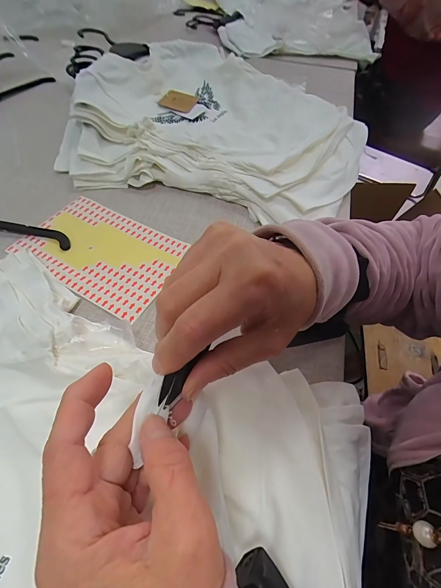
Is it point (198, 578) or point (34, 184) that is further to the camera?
point (34, 184)

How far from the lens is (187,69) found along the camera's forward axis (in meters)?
0.573

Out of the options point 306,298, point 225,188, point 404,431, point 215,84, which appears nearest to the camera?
point 306,298

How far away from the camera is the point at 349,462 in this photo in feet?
0.727

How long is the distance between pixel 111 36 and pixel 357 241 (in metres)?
1.078

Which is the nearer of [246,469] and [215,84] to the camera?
[246,469]

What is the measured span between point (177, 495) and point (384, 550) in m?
0.252

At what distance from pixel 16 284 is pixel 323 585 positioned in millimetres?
356

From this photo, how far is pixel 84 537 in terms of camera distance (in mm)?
108

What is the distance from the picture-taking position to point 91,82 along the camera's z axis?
433 mm

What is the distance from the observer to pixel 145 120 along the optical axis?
1.407 feet

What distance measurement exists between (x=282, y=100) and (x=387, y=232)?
1.218 feet

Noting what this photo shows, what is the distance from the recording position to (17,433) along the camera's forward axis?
219 millimetres

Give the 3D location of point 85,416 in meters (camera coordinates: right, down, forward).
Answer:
(-0.063, 0.057, 0.133)

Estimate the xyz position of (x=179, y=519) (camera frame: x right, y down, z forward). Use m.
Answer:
(-0.016, 0.088, 0.112)

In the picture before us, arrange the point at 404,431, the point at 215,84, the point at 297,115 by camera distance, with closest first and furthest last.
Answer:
the point at 404,431
the point at 297,115
the point at 215,84

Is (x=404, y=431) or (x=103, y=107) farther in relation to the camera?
(x=103, y=107)

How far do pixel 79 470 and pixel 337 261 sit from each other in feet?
0.611

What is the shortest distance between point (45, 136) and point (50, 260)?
0.269m

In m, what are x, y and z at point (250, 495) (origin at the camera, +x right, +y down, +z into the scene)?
(0.021, 0.142, 0.201)

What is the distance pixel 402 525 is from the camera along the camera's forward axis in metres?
0.202

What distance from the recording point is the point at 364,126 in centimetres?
51.1

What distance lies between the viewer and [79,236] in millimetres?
367
